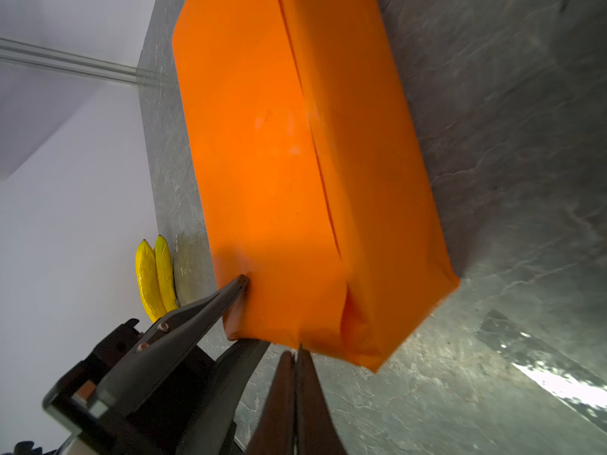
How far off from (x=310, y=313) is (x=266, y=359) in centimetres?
23.5

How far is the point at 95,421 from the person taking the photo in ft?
0.425

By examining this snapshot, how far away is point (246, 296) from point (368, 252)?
85 mm

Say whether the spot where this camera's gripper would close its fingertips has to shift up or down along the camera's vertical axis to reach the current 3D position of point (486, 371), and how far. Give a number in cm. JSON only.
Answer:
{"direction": "down", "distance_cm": 2.0}

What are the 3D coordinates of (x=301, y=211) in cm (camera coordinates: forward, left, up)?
(10.4, 0.1, 0.6)

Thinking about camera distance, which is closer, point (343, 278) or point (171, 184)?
point (343, 278)

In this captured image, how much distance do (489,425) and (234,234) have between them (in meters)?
0.165

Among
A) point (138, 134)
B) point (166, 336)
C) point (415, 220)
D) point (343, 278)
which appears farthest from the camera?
point (138, 134)

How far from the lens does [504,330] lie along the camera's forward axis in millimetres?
126

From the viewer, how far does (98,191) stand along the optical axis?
599 millimetres

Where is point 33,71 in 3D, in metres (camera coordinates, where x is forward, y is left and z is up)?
(0.543, 0.610, 0.329)

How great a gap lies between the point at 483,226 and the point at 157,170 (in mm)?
636

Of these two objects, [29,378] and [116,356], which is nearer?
[116,356]

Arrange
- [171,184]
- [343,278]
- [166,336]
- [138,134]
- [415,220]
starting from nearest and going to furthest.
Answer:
[343,278] → [415,220] → [166,336] → [171,184] → [138,134]

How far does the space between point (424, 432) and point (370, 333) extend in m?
0.125

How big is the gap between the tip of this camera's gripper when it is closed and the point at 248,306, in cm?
5.7

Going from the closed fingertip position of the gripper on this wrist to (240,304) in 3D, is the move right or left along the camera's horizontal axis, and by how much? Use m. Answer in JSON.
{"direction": "left", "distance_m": 0.034}

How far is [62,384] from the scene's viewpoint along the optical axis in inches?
5.06

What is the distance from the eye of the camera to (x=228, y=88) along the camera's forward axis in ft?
0.443

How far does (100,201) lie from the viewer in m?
0.600

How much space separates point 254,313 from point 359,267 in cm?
7.4

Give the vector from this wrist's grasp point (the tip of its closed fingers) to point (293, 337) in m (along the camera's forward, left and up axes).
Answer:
(0.016, 0.000, 0.003)

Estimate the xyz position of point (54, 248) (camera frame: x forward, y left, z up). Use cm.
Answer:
(54.7, 55.1, -4.3)

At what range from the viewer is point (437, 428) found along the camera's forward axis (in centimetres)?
15.7

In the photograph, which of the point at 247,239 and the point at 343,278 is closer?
the point at 343,278

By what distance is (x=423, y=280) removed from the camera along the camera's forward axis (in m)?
0.108

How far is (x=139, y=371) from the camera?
12.5 centimetres
